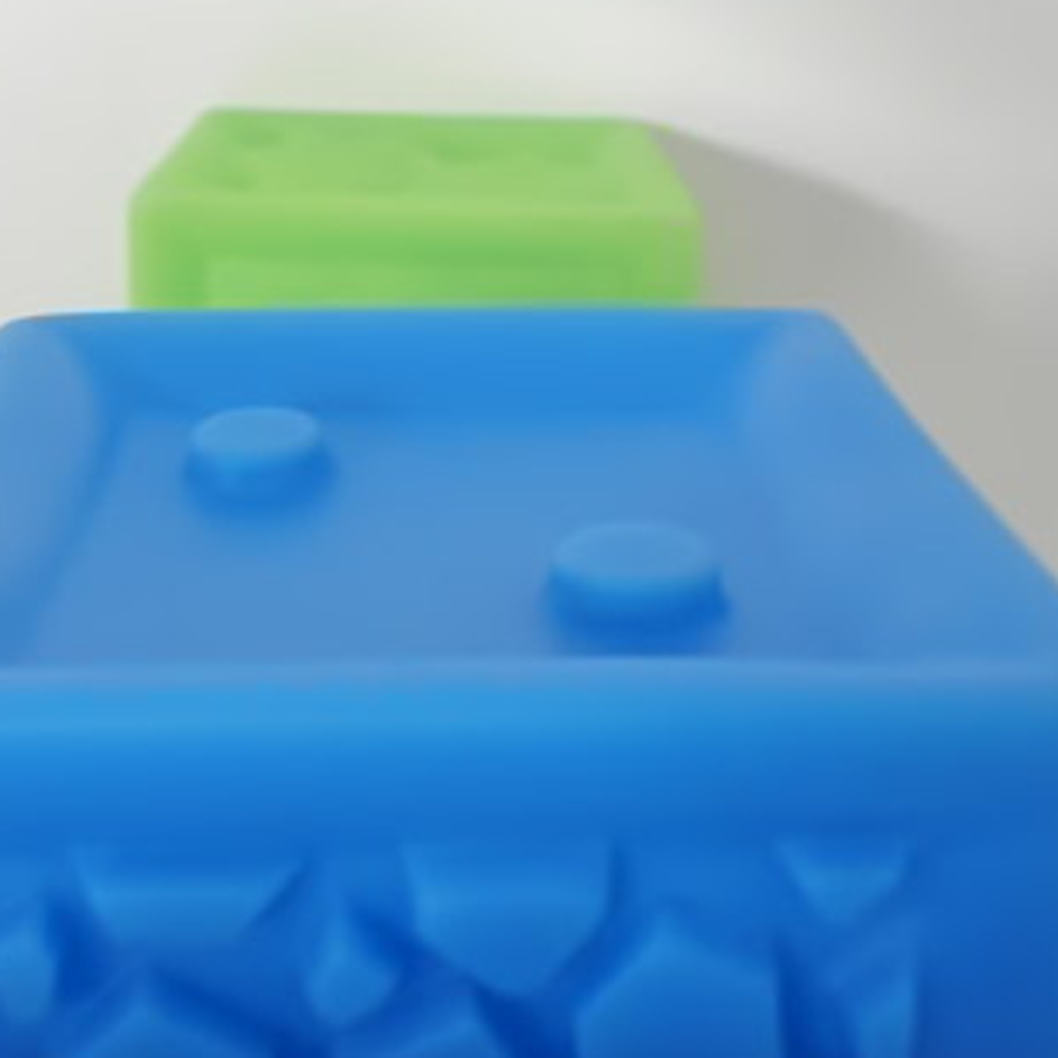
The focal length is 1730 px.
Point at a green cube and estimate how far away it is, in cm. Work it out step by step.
Position in the image: (273, 207)
Opposite edges: (132, 209), (695, 209)
Size in pixels = 695 - 132 = 563 px
Physical size: about 5.3 cm
Depth = focal length * physical size / size in pixels = 1730 * 5.3 / 563 = 16.3 cm
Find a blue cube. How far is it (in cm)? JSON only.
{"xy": [341, 743], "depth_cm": 6.7}
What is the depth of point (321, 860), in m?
0.07
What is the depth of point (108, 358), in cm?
10.4
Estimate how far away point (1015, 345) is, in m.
0.22
